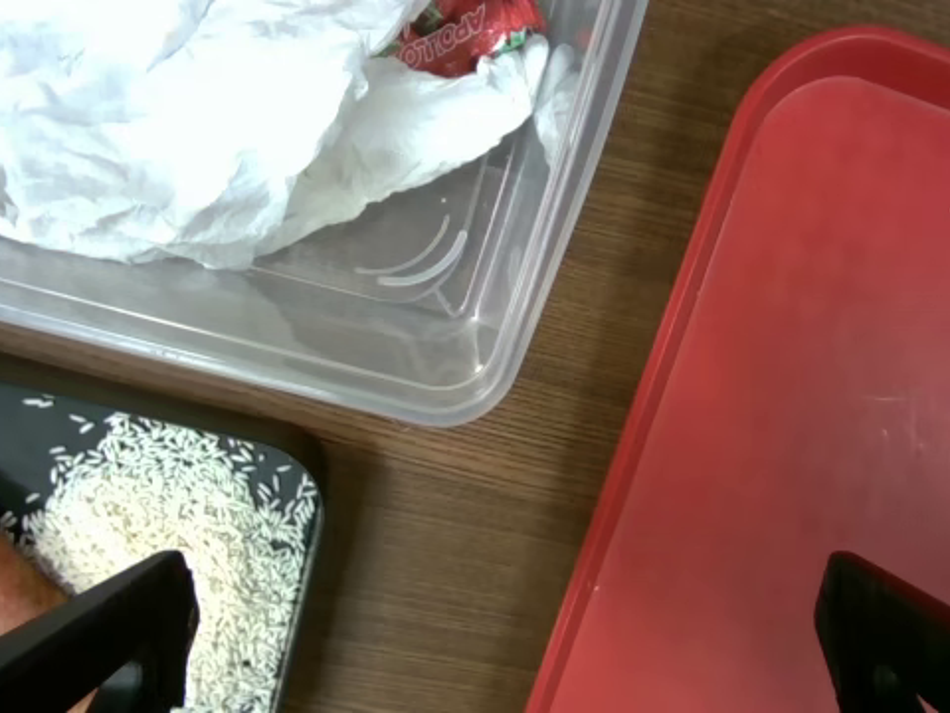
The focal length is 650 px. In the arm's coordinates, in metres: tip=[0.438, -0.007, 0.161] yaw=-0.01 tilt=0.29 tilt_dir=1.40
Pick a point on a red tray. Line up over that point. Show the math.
Red tray: at (887, 414)
Where the gripper would land: (489, 369)
Gap right in the image ≈ 0.170 m
Gap up in the image ≈ -0.019 m
Image right, in the arm's axes = (cos(yaw), sin(yaw)) = (cos(-0.01), sin(-0.01)) = (1.000, -0.010)
Image up, in the arm's axes = (-sin(yaw), cos(yaw)) = (0.010, 1.000)
Move = gap right × image right + gap up × image up = 0.170 × (1.000, -0.010) + (-0.019) × (0.010, 1.000) = (0.170, -0.021) m
Target = tip + move = (0.438, -0.007) + (0.170, -0.021) = (0.608, -0.028) m
Distance to move = √(0.170² + (-0.021)²) = 0.171 m
Lined up to begin with (within 0.02 m)? 0.171 ≥ 0.02, so no
